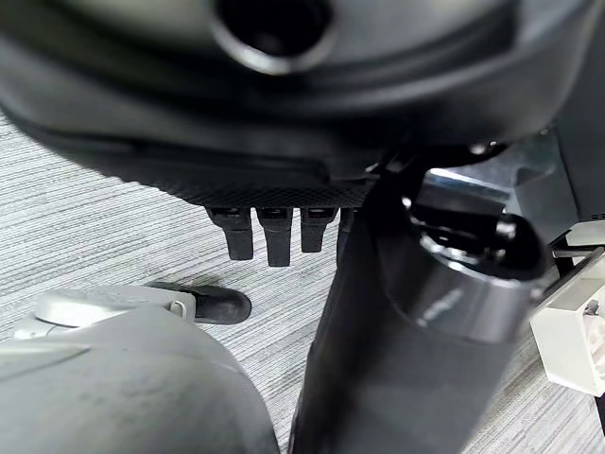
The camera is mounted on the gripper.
**Question:** Relative to the camera, is pixel (95,180) nearer than pixel (467,364)? Reply YES or NO.
**Answer:** NO

**Question:** Determine whether pixel (95,238) is positioned farther from the camera than pixel (271,336). Reply YES or NO.
**Answer:** NO

**Question:** What's the as-the-crow-flies distance from pixel (95,238) to pixel (271,336)?
**Answer:** Approx. 37.3 centimeters

**Question:** Find the depth of pixel (318,270).
**Answer:** Approx. 63.6 centimeters

